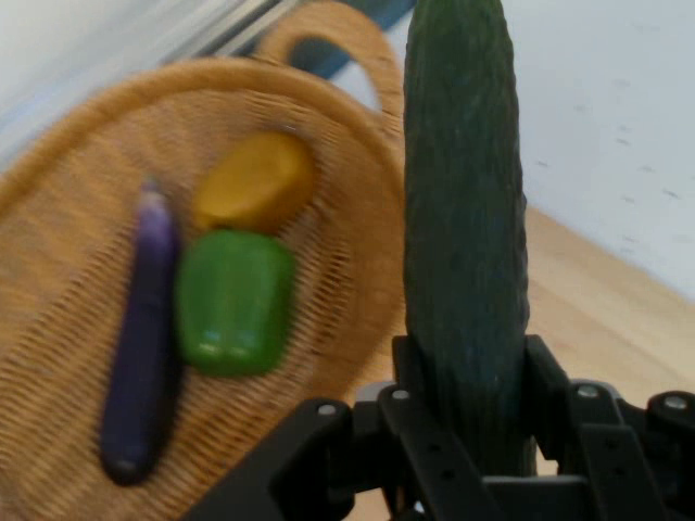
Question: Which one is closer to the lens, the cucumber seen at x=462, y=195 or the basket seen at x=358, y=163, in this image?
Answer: The cucumber is nearer.

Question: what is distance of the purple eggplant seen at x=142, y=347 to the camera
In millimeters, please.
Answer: The camera is 381 mm from the purple eggplant seen at x=142, y=347.

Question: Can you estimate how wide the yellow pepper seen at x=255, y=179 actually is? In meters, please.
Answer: About 0.071 m across.

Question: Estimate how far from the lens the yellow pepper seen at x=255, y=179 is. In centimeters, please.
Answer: 40.2 cm or so.

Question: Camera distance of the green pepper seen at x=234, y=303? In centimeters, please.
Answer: Estimated at 36.4 cm.

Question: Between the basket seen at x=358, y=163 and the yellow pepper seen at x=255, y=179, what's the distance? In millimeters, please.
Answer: The distance is about 65 mm.

